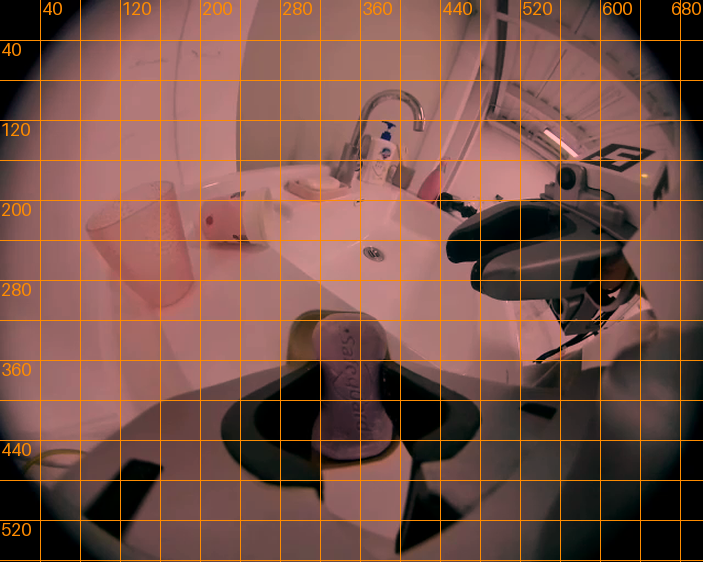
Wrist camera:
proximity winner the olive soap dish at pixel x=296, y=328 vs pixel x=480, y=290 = pixel x=480, y=290
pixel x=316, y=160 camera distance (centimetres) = 51.0
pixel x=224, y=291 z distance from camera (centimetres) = 14.6
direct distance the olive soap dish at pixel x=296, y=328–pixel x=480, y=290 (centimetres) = 13.0
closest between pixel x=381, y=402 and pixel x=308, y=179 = pixel x=381, y=402
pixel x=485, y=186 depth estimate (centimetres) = 296.9
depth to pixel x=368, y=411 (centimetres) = 8.2
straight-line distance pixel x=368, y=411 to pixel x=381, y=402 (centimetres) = 1.0
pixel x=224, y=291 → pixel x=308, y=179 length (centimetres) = 27.2
